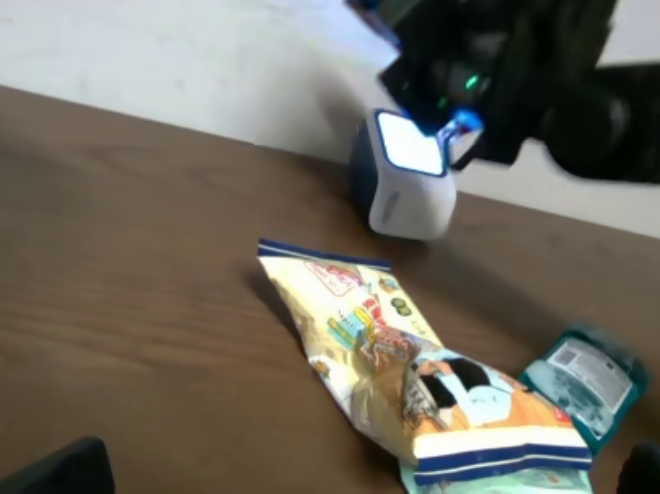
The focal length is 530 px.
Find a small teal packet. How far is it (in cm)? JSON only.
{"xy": [592, 377], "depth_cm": 37.8}
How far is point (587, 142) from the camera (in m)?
0.275
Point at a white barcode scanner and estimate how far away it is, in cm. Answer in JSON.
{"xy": [403, 186], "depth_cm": 49.0}
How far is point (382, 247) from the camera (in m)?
0.504
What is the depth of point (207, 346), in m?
0.325
